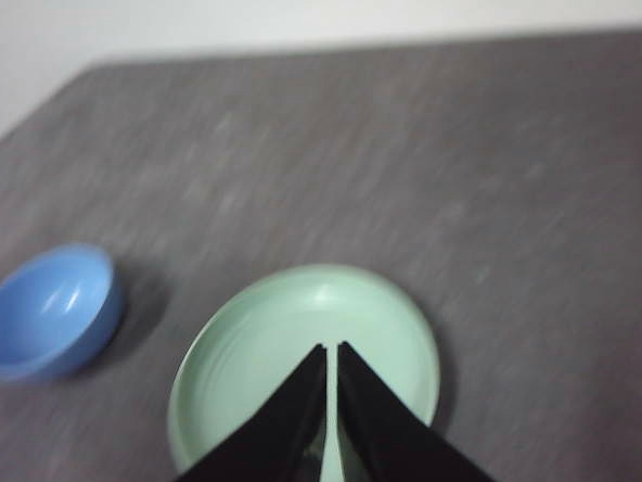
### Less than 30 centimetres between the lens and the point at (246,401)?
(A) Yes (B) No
(B) No

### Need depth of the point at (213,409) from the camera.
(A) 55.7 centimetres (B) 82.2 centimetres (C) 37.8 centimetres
(C) 37.8 centimetres

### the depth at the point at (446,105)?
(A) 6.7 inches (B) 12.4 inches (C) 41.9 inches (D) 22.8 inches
(D) 22.8 inches

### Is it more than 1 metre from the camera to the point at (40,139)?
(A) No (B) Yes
(A) No

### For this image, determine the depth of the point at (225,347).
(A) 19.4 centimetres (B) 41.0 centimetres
(B) 41.0 centimetres

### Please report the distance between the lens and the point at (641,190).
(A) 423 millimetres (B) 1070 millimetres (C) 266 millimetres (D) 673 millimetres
(A) 423 millimetres

